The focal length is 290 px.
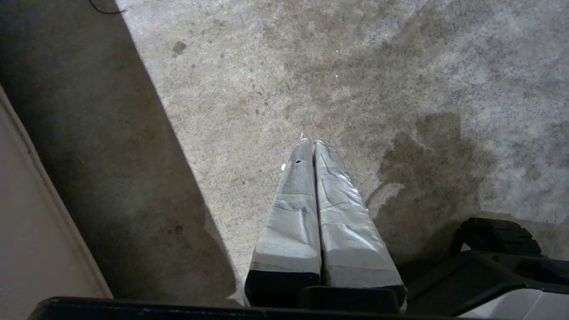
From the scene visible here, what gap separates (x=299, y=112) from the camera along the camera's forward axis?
0.504 meters

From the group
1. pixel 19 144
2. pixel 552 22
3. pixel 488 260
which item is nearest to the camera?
pixel 488 260

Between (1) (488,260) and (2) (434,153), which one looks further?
(2) (434,153)

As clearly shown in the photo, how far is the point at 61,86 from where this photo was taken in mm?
510

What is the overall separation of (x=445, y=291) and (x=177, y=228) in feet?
1.469

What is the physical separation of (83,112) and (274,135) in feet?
1.139

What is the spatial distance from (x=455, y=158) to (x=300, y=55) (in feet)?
1.069

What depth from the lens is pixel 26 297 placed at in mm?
304

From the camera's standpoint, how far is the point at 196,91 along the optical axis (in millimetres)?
504

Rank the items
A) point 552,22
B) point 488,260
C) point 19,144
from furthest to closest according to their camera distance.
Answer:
point 552,22
point 19,144
point 488,260

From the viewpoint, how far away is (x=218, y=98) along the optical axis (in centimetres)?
50.5

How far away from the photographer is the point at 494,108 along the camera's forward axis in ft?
1.605

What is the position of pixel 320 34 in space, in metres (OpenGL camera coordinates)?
(0.061, 0.217, -0.480)

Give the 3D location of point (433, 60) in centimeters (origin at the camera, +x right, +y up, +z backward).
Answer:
(25.0, 17.6, -48.0)

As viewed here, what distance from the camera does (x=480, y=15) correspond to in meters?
0.465

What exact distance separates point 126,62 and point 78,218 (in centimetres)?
31.0

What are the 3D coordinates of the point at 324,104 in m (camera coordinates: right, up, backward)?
(0.070, 0.105, -0.500)

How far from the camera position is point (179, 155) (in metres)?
0.525

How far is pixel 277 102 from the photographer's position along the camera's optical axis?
502 millimetres

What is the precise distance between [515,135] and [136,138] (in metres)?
0.668

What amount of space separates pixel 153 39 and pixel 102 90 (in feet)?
0.423

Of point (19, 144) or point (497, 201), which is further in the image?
point (497, 201)

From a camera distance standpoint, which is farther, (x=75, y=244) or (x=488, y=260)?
(x=75, y=244)
